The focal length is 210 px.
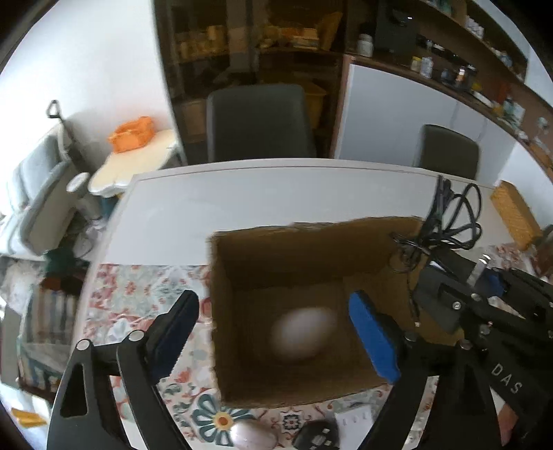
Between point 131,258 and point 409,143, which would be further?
point 409,143

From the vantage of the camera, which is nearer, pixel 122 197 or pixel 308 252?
pixel 308 252

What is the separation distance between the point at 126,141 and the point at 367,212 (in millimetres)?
1414

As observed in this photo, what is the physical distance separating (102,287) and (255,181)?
0.403 metres

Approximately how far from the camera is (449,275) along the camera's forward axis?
9.4 centimetres

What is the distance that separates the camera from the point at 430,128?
46.2 centimetres

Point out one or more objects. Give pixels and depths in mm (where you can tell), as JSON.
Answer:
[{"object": "open cardboard box", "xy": [238, 270], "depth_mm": 248}, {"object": "woven box", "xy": [515, 215]}, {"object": "white block", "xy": [354, 419]}]

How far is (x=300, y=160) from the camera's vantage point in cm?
51.5

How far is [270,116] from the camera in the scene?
699 mm

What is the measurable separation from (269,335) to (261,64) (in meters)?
1.050

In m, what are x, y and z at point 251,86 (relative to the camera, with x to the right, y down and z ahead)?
(-0.083, -0.548, 0.641)

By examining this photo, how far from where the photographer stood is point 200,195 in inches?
17.41

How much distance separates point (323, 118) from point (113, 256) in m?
1.119

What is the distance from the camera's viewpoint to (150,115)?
3.654 ft

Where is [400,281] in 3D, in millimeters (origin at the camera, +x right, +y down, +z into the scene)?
(176, 65, 254)

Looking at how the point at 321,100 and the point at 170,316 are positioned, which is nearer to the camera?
the point at 170,316

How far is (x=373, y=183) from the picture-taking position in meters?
0.468

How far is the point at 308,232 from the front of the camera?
0.661 feet
